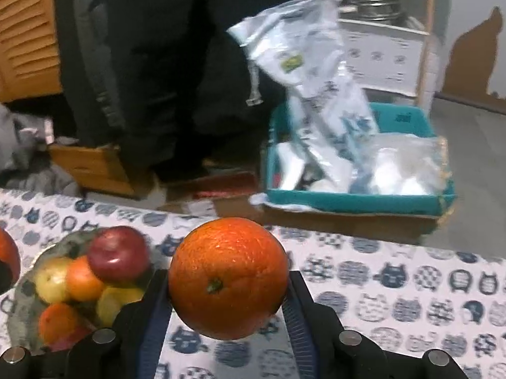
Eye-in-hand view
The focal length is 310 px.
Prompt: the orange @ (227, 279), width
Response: About 43 mm

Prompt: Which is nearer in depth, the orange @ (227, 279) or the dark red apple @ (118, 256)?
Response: The orange

